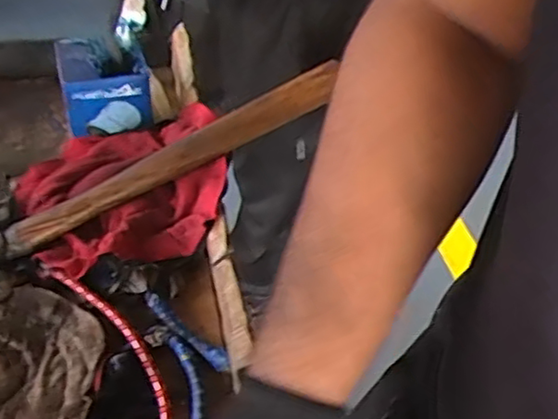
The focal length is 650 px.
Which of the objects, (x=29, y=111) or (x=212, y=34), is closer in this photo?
(x=29, y=111)

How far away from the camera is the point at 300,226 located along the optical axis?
1.039ft

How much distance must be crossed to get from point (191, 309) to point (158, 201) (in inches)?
3.76

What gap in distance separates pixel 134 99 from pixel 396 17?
344 millimetres

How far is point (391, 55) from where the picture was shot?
312mm

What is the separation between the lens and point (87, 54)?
2.038 feet

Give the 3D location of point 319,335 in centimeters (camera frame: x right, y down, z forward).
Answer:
(1.8, 5.5, 28.5)

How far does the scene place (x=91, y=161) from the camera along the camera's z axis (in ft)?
1.967

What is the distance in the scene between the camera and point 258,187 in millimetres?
1023

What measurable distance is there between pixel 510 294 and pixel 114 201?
347 mm

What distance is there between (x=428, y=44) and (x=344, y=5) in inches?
22.81

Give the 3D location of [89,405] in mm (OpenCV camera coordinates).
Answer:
(-121, 125, 414)

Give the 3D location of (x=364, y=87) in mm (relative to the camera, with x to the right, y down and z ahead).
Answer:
(42, -60, 320)

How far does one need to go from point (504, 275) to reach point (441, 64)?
0.343 feet

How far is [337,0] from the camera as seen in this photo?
2.762 ft

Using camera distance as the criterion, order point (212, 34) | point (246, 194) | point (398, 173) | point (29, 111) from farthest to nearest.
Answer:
point (246, 194)
point (212, 34)
point (29, 111)
point (398, 173)

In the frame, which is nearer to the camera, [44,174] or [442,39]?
[442,39]

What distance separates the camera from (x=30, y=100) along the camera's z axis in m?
0.746

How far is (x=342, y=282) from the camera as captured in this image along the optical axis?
29.2cm

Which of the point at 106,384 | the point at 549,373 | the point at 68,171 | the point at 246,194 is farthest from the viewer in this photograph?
the point at 246,194

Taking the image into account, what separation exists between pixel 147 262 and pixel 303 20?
461mm

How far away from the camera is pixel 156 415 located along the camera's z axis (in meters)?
0.432

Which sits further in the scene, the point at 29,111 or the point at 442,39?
the point at 29,111
